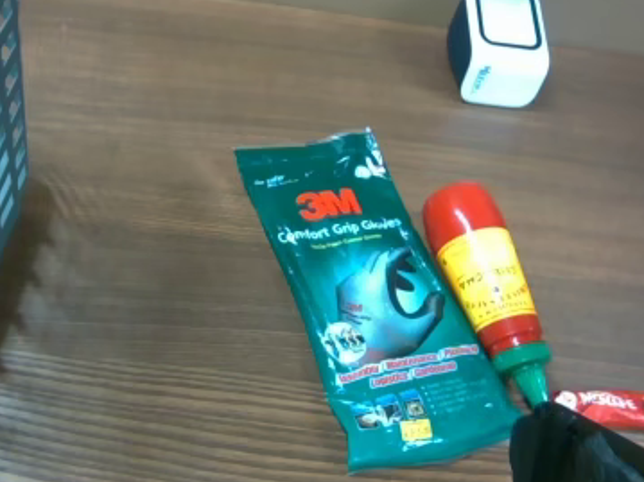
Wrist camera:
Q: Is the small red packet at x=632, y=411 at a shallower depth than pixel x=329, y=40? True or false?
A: True.
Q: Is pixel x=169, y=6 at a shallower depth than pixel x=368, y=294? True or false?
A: False.
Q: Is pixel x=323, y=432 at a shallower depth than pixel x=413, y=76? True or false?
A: True.
